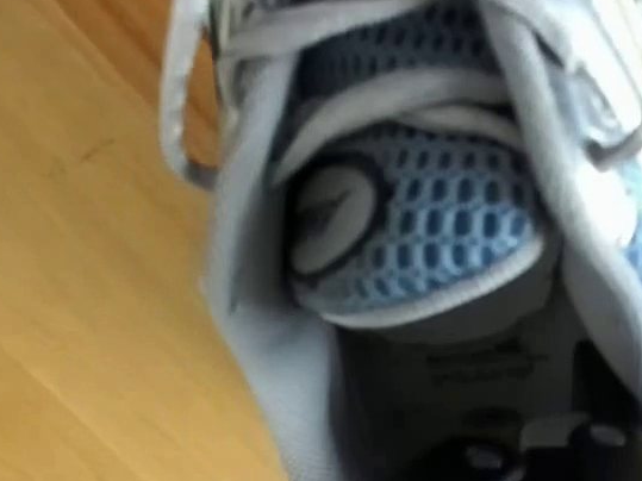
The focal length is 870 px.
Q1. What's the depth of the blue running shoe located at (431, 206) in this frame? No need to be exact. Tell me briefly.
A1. Roughly 13 cm.

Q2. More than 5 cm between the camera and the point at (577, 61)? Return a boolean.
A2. True

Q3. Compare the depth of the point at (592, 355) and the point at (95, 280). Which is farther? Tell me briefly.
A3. Probably the point at (95, 280).

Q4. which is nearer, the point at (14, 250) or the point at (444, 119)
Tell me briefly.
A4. Looks like the point at (444, 119).

